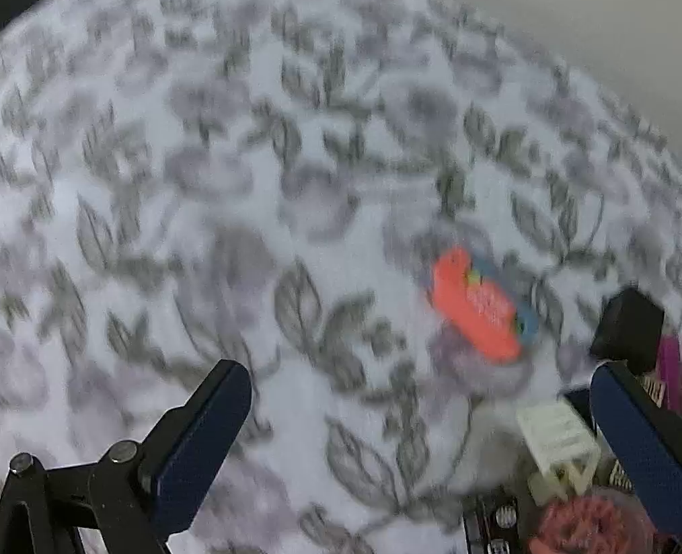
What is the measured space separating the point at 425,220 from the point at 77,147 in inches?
10.56

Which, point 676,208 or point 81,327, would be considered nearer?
point 81,327

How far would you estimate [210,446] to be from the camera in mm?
89

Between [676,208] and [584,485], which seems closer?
[584,485]

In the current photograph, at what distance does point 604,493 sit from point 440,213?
0.650 feet

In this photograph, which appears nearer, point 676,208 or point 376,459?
point 376,459

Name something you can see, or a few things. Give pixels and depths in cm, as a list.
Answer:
- floral cloth [218,189]: 25.6 cm
- orange toy [477,307]: 21.5 cm
- black box [629,331]: 20.7 cm

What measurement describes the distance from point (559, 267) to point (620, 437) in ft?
0.64

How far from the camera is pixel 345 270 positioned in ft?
0.79

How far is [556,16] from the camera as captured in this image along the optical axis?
322 millimetres

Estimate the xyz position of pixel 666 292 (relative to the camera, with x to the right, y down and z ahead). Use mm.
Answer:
(249, 17, 248)

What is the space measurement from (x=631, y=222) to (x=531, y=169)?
96 mm

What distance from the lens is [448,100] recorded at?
0.30 meters

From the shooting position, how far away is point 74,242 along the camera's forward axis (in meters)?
0.23

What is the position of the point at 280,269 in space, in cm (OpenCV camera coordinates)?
(-3.5, -0.4, 23.7)

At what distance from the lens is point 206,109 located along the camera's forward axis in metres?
0.28

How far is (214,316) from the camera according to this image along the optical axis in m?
0.22

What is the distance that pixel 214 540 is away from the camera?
17.7 centimetres
